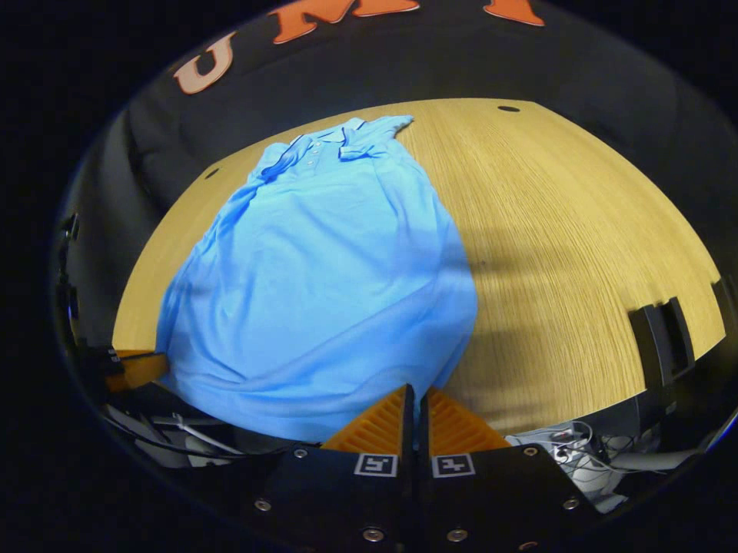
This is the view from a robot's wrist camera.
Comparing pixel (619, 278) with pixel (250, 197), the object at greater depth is pixel (250, 197).
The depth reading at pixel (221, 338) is 18.7 centimeters.
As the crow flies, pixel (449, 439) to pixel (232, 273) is 24.6 centimeters.
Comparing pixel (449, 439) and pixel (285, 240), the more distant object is pixel (285, 240).
